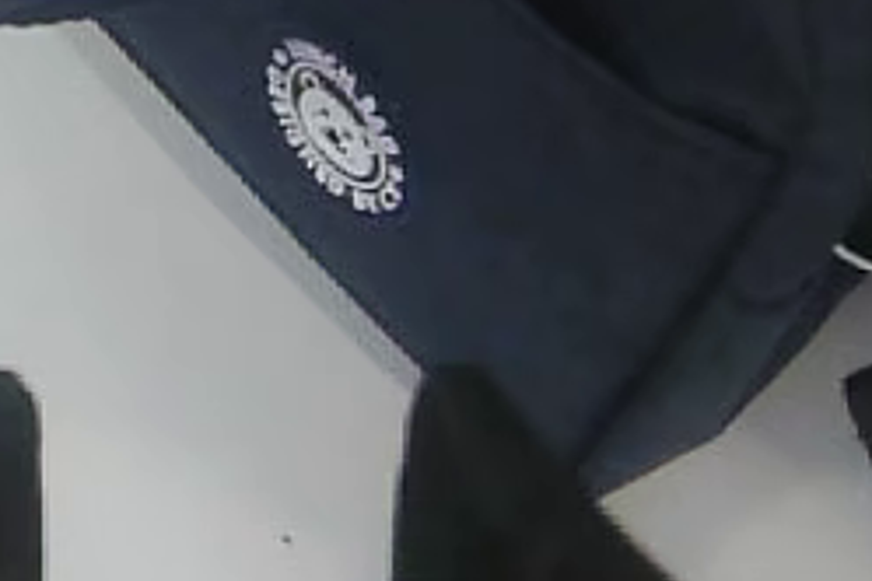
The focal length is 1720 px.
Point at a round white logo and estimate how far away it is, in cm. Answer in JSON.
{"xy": [337, 131], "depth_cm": 28.3}
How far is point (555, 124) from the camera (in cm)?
23.5
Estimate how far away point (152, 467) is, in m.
0.321
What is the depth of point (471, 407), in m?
0.111
